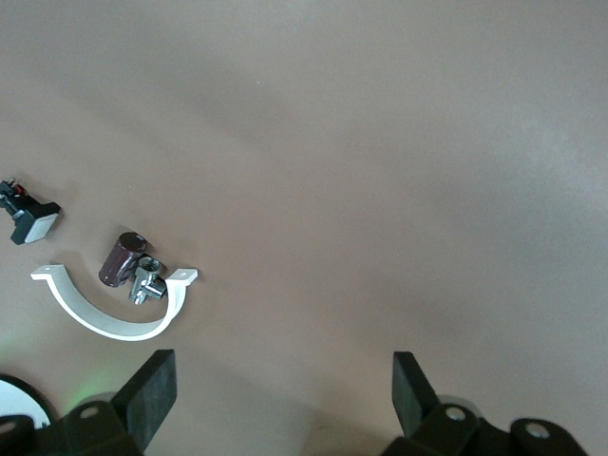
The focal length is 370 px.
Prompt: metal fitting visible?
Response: yes

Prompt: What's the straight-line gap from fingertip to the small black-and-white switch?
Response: about 36.0 centimeters

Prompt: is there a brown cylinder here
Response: yes

